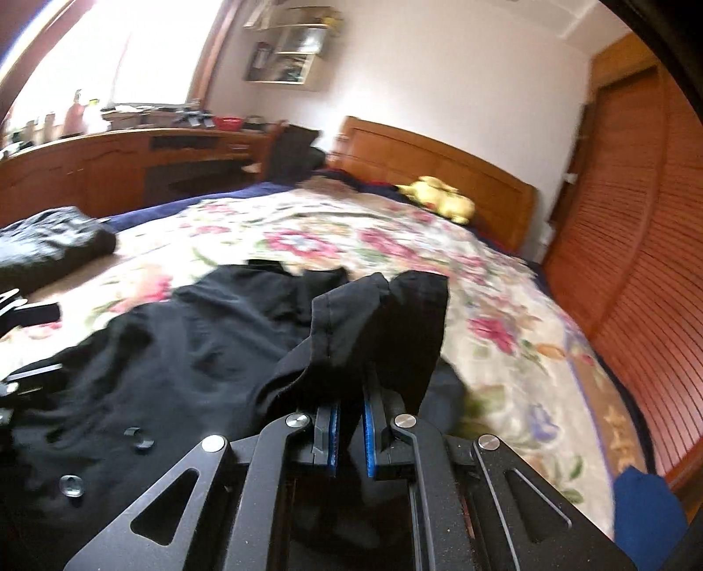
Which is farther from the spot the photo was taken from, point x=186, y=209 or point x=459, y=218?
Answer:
point x=459, y=218
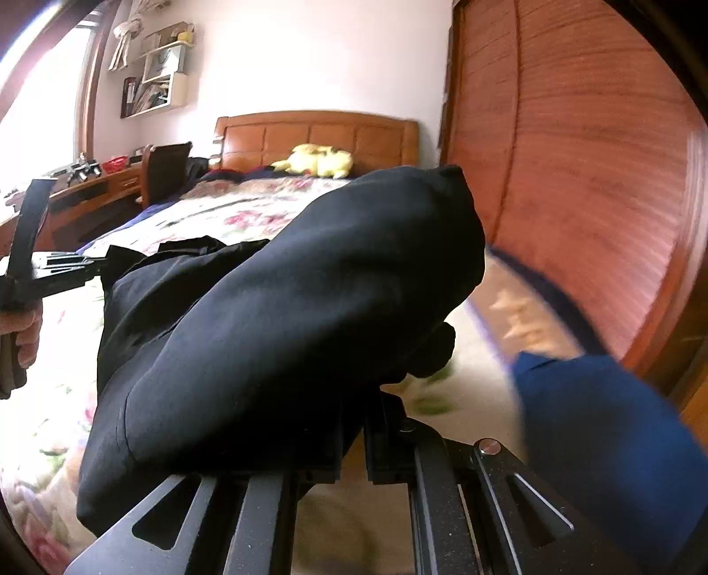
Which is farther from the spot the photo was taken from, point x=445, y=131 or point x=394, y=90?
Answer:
point x=394, y=90
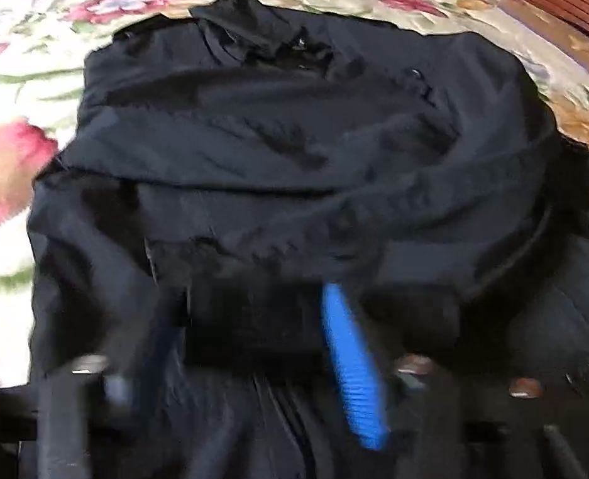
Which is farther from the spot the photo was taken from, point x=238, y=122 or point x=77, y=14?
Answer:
point x=77, y=14
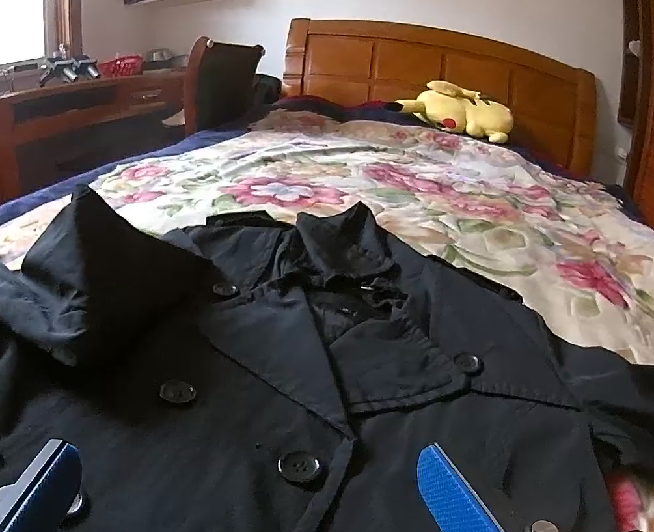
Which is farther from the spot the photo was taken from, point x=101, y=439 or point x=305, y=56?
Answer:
point x=305, y=56
